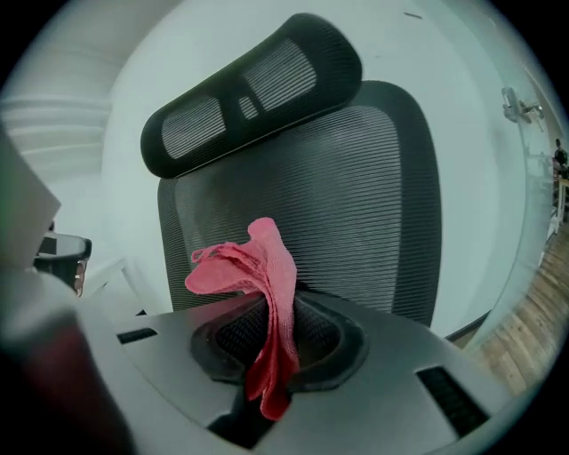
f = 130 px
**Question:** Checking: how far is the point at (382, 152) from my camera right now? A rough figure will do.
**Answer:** I'd say 13 cm.

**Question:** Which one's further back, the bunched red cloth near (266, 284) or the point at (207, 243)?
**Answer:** The more distant is the point at (207, 243).

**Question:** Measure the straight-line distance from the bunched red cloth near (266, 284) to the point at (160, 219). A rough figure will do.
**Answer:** approx 33 cm

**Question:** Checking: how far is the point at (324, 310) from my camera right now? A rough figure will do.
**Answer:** About 7 cm from the camera.

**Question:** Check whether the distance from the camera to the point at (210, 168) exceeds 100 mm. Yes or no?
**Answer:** yes

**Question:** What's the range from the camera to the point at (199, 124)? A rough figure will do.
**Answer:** Somewhere near 16 cm.

